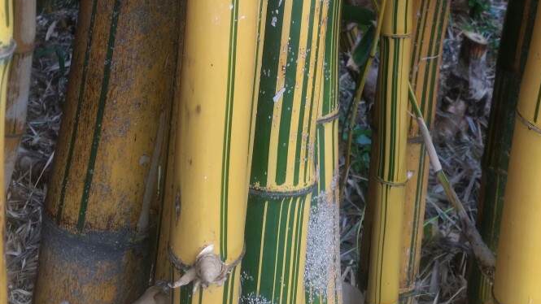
How far off is the white fungus patch on culm near column 323, row 249 from whoever took this picture?
=> 4.6 ft.
I need to know which of the knot on bamboo stalk near column 205, row 270 and the yellow bamboo culm near column 326, row 149 is farther from the camera.
=> The yellow bamboo culm.
Tell me how far into the scene the spot at pixel column 526, row 129 sits, measured from the camera.
=> 4.2 ft.
Could you figure out which of the spot at pixel column 1, row 282 and the spot at pixel column 128, row 110 is farther away?
=> The spot at pixel column 128, row 110.
